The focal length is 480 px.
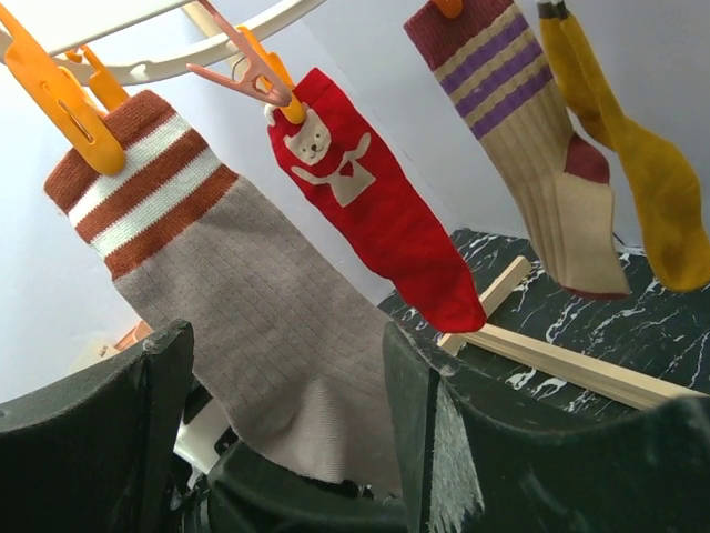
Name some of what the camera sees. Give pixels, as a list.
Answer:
- purple-striped beige sock (549, 167)

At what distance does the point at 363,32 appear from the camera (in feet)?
2.30

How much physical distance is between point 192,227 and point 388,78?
24.21 inches

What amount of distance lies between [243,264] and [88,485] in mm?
132

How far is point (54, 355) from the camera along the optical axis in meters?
0.76

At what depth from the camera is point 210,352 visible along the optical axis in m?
0.20

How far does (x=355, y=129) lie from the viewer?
341 mm

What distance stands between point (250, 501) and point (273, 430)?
0.096ft

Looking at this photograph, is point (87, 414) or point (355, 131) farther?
point (355, 131)

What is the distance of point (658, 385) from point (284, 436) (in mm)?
311

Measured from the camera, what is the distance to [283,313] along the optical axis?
20.0 centimetres

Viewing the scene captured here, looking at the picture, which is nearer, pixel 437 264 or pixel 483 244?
pixel 437 264

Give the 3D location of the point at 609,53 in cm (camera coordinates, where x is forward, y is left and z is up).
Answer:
(42.6, -21.4, 17.9)

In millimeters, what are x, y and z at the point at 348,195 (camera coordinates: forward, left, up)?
(358, 5, 52)

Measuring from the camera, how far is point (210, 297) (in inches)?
7.81

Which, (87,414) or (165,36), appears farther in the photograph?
(165,36)

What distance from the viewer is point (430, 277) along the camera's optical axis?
37.6cm

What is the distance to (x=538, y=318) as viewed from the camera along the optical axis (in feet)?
1.96
